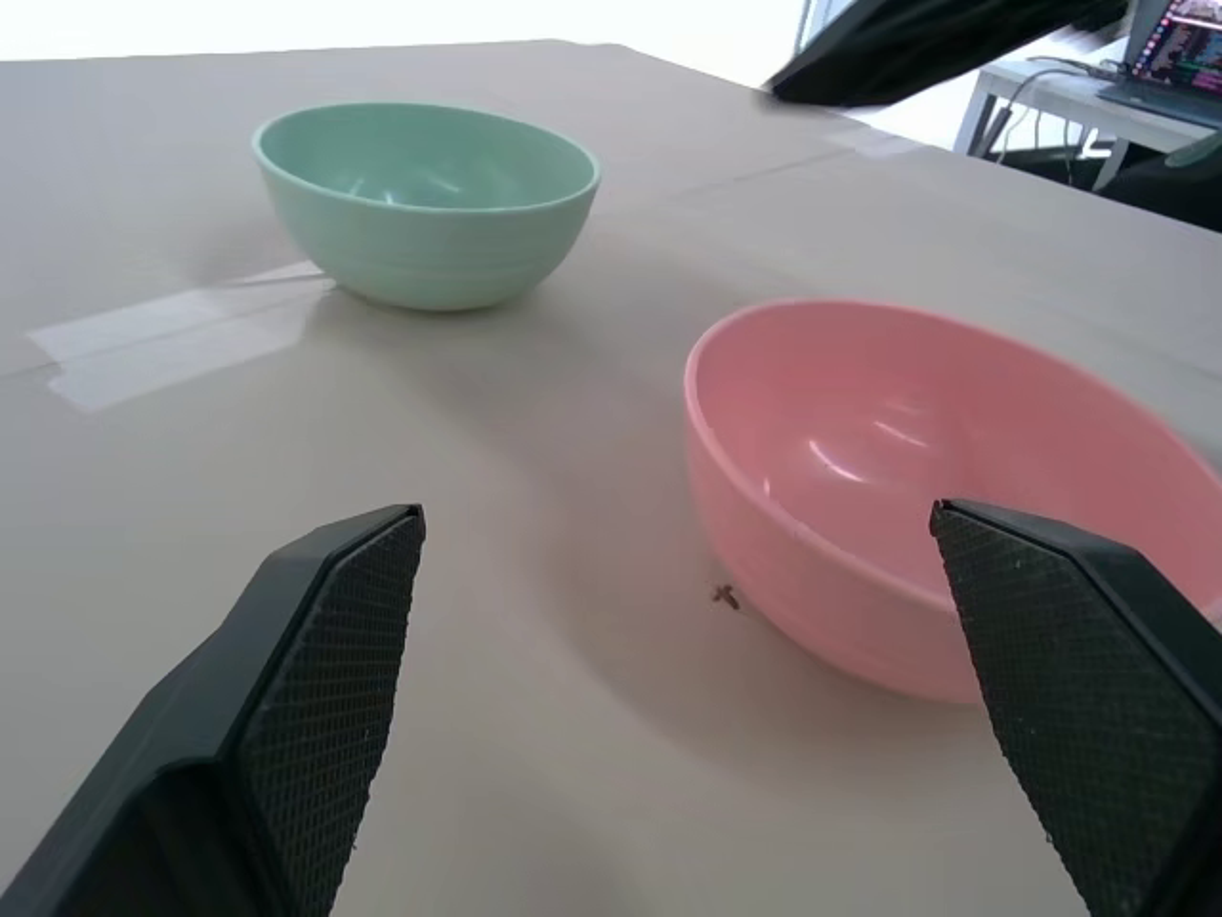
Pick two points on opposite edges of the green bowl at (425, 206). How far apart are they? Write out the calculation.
Physical size ≈ 11.2 cm
Edge pixels: (270, 189), (583, 224)
Apparent size = √((583 - 270)² + (224 - 189)²) = 315 px
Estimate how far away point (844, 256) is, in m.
0.429
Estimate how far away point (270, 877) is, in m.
0.061
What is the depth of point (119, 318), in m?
0.284
